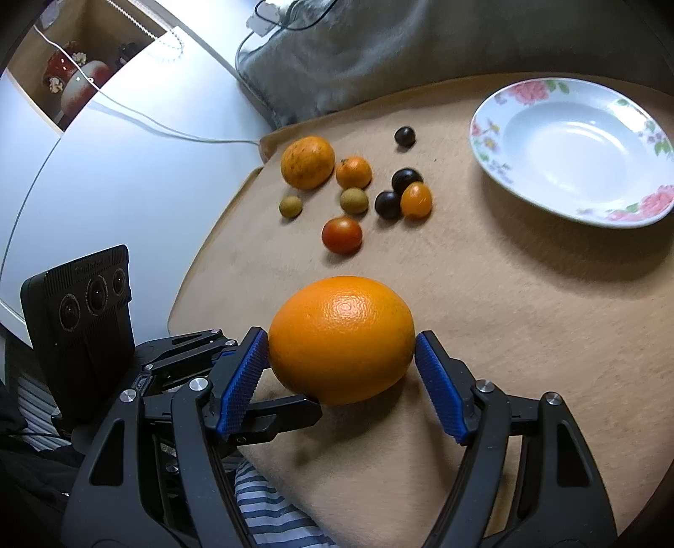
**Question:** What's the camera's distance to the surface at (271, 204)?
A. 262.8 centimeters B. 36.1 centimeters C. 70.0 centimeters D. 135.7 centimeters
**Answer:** B.

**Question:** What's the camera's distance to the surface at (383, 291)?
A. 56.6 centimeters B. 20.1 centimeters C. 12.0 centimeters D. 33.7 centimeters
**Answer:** C.

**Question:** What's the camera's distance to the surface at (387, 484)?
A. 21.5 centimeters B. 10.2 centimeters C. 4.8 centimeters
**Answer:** B.

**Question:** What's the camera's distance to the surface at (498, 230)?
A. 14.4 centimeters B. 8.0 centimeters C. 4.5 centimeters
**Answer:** A.

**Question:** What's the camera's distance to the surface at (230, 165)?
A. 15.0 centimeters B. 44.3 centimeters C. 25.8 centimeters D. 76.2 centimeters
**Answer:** B.

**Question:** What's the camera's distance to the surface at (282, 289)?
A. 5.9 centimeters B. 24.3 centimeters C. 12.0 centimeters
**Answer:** B.

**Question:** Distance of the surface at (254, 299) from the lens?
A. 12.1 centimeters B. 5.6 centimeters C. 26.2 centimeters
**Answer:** C.

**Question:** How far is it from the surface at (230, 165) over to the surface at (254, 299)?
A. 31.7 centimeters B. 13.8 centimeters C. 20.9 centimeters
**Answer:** A.

